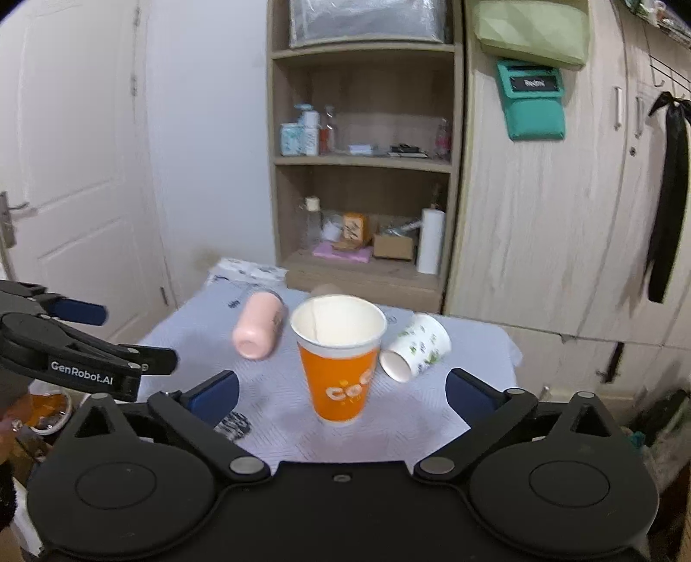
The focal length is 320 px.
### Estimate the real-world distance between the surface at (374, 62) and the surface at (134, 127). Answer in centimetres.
113.7 centimetres

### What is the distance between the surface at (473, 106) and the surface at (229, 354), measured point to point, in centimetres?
66.9 centimetres

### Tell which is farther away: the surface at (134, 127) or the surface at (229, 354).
the surface at (134, 127)

